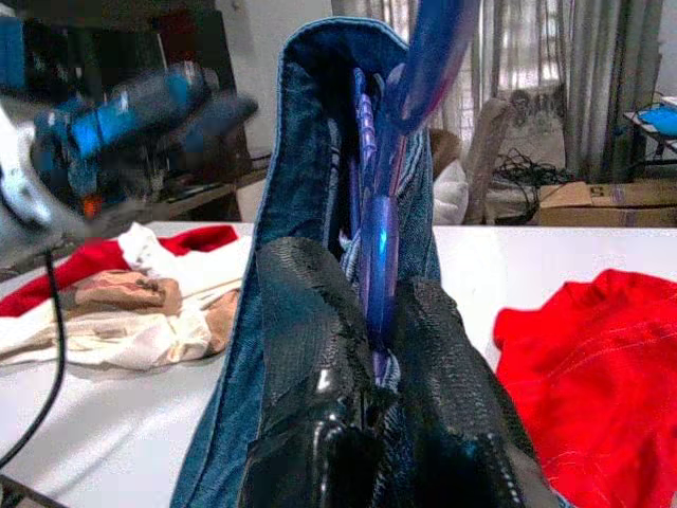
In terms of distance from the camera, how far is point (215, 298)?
60.8cm

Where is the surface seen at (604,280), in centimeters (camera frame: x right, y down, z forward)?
(32.2, 3.9, 50.9)

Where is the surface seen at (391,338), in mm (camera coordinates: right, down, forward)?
(11, 18, 84)

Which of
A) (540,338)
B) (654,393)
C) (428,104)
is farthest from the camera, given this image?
(540,338)

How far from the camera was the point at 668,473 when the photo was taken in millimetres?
263

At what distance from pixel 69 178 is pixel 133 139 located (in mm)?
45

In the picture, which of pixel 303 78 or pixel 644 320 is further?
pixel 644 320

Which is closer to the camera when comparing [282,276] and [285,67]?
[282,276]

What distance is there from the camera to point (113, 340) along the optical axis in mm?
560

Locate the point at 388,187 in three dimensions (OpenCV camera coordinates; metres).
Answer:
(0.011, -0.013, 0.090)

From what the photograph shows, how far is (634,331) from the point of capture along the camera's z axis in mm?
344

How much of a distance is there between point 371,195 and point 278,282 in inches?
1.13

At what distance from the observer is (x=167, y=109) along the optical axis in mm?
204

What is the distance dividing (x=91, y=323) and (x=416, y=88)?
630mm

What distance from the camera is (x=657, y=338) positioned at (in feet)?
1.089

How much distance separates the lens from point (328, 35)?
0.163 m

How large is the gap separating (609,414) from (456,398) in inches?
12.46

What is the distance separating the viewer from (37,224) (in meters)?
0.232

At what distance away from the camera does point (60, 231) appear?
0.236 m

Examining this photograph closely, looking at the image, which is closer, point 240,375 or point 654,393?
point 240,375

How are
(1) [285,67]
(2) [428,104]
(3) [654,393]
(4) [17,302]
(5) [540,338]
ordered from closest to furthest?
(2) [428,104]
(1) [285,67]
(3) [654,393]
(5) [540,338]
(4) [17,302]

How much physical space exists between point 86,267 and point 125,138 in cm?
56.3

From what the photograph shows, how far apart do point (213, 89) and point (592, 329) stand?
0.382 metres
